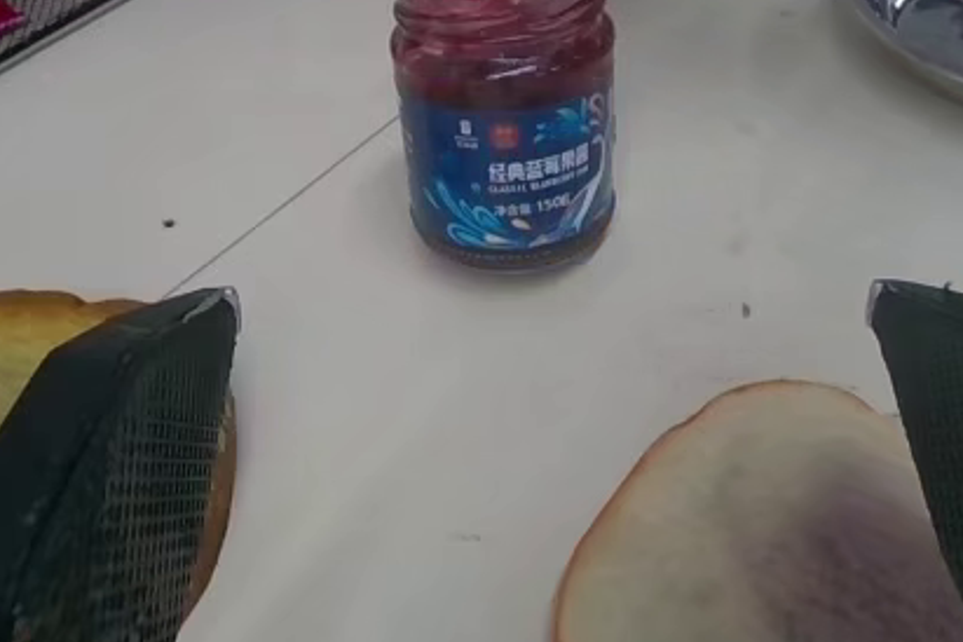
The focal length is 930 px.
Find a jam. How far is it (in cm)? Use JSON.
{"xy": [504, 69], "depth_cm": 21.3}
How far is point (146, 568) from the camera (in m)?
0.07
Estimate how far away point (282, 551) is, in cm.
20.6
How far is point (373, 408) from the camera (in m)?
0.23
